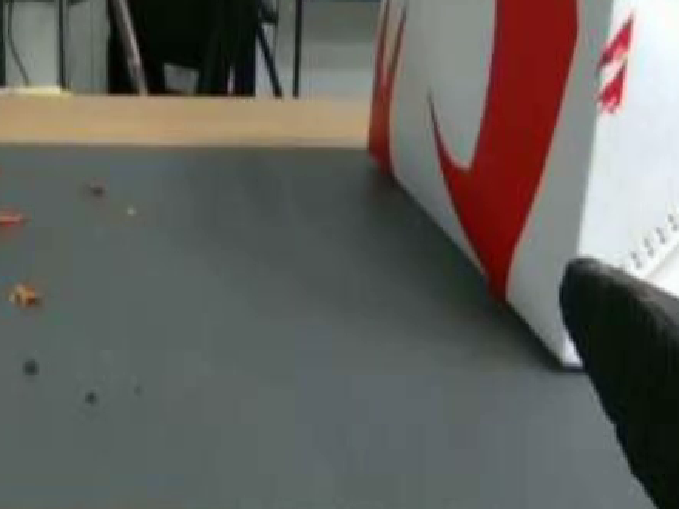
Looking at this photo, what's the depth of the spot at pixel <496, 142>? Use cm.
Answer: 32.0
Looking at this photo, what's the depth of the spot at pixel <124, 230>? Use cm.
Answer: 37.2
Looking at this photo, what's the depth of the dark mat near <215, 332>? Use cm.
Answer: 27.5
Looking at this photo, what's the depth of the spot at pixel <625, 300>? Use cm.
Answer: 11.4
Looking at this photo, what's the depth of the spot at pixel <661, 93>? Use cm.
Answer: 25.9
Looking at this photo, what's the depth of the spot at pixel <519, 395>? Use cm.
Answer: 25.4
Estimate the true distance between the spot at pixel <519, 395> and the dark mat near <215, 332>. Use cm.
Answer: 10.4
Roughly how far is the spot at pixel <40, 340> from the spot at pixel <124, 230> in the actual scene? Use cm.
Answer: 11.9
